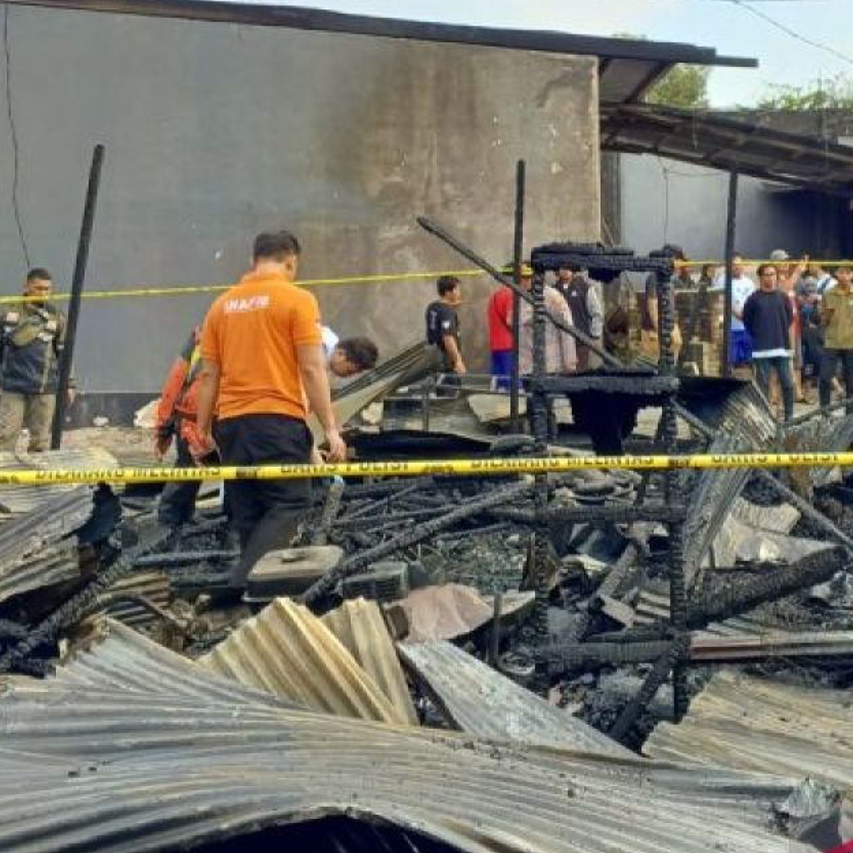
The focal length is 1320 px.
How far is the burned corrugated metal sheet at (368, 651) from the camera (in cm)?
370.9
